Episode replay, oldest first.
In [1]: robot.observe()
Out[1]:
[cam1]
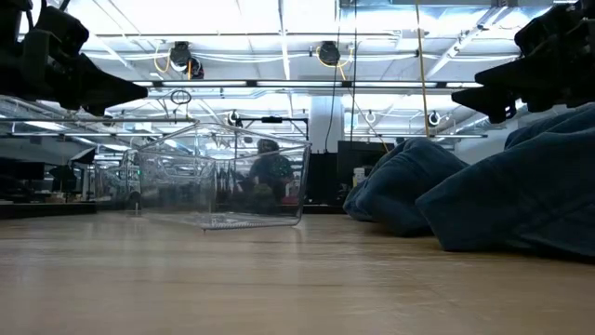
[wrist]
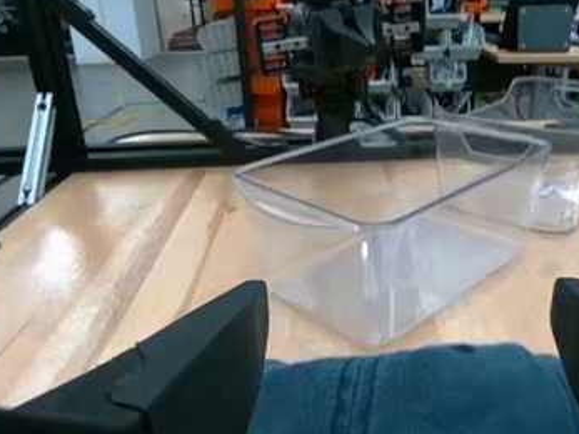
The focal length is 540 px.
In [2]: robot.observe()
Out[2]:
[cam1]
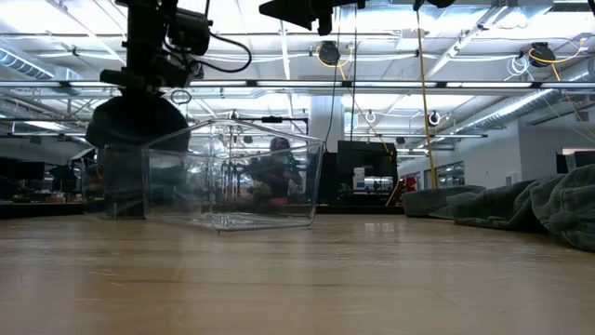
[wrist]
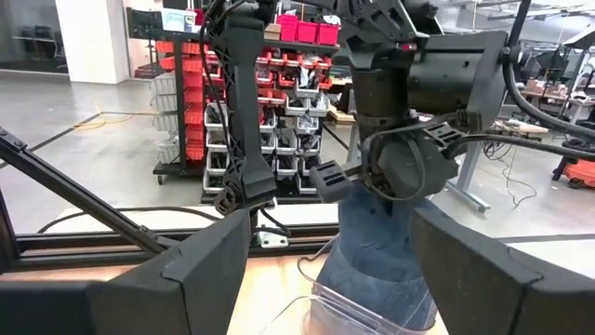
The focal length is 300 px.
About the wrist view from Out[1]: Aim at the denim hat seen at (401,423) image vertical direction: down
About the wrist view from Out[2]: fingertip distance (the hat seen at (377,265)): 293 millimetres
